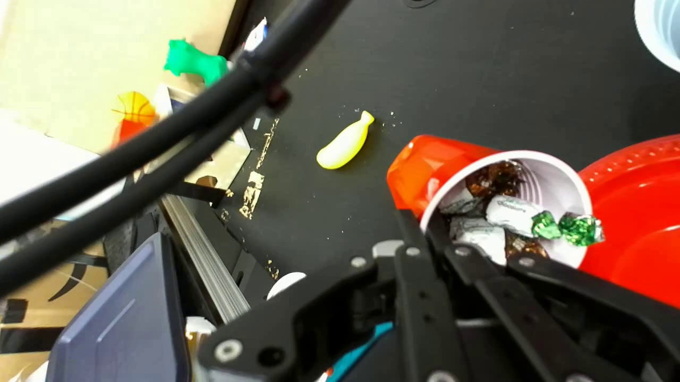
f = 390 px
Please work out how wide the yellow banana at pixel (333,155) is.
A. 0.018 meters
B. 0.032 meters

B

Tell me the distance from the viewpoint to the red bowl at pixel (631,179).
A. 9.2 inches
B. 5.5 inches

A

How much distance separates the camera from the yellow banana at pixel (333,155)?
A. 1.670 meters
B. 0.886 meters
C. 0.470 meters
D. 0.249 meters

C

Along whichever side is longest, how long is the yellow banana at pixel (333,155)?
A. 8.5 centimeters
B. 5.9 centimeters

A

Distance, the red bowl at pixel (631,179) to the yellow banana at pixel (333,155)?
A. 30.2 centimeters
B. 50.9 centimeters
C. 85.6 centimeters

A

